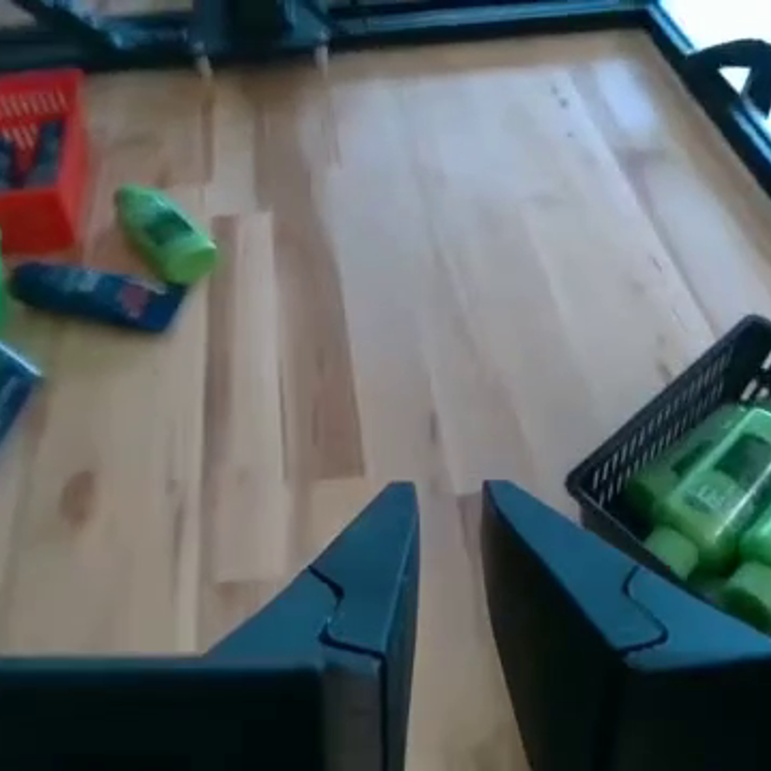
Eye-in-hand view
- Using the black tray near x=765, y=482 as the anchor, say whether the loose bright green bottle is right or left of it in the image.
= left
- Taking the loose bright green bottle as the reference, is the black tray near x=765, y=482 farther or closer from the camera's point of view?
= closer
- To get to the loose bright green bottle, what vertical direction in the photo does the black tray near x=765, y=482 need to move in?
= up
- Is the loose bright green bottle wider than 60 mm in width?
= no
